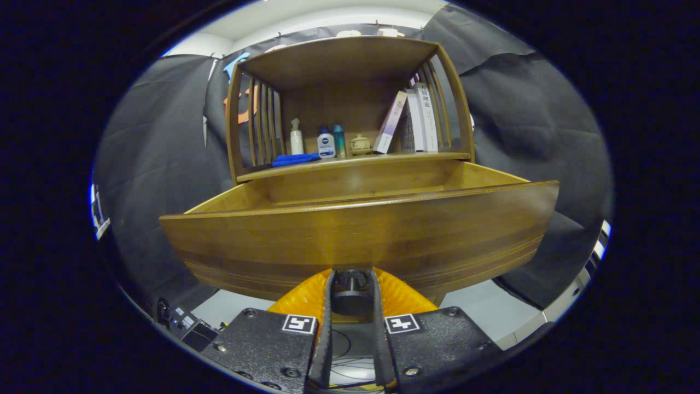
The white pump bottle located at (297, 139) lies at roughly 23.7 in from the camera.
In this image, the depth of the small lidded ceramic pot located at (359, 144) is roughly 22.8 in.
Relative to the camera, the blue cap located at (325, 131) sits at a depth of 23.7 in.
